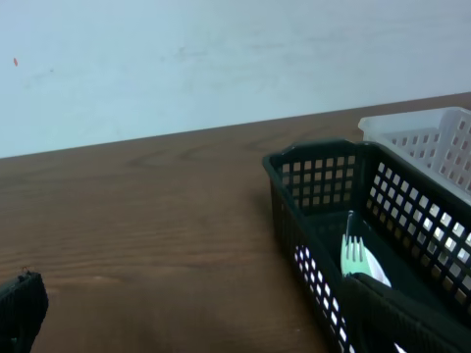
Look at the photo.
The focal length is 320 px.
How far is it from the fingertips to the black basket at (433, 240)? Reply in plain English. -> Distance from the fingertips to the black basket at (433, 240): 26.8 cm.
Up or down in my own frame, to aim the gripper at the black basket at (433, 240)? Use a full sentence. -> In the gripper frame, pointing straight at the black basket at (433, 240) requires the gripper to move down.
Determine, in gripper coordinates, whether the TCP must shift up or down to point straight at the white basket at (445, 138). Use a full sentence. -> In the tool frame, the vertical direction toward the white basket at (445, 138) is down.
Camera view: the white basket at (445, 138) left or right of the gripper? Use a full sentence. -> With the gripper as reference, the white basket at (445, 138) sits to the right.
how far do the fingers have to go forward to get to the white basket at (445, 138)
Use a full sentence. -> The remaining forward travel before the fingers are even with the white basket at (445, 138) is 28.4 cm.
